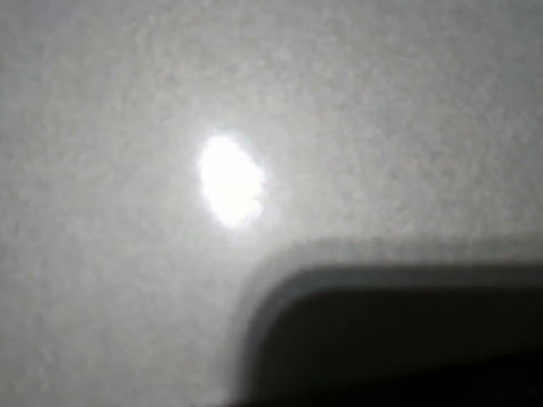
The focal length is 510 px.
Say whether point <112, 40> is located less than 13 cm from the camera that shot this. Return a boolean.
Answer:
true
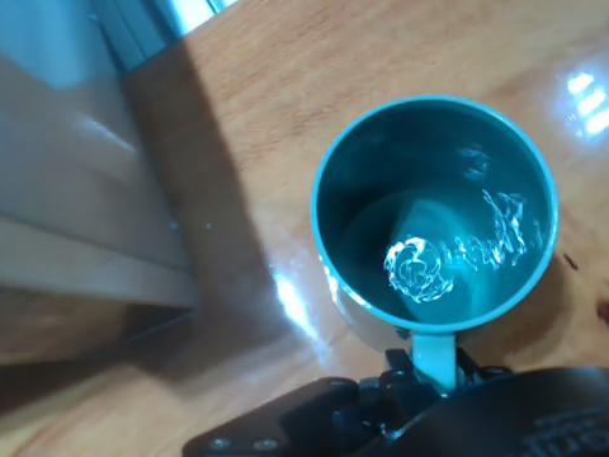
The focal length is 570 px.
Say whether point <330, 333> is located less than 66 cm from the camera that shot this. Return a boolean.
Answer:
true
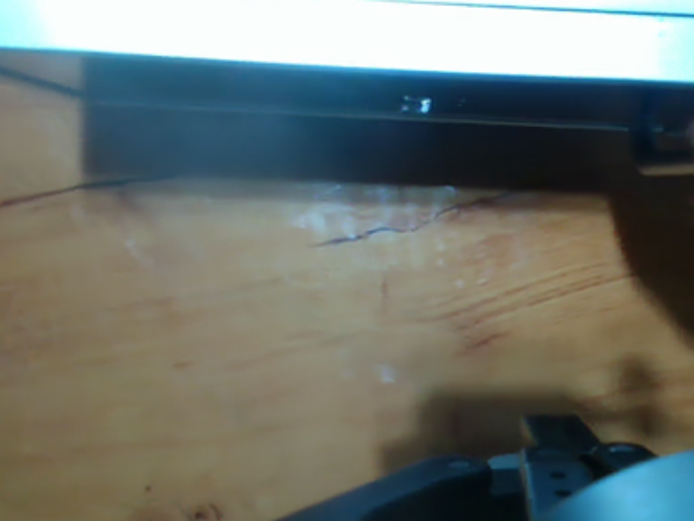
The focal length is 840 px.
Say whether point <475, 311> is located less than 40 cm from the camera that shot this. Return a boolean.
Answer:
false
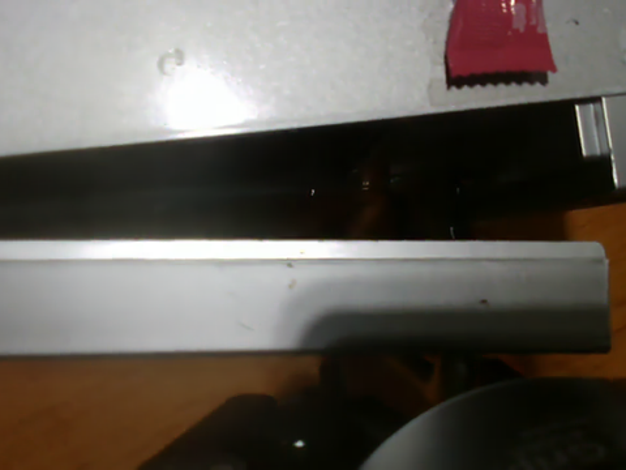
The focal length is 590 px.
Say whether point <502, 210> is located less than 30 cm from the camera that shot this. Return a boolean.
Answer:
true
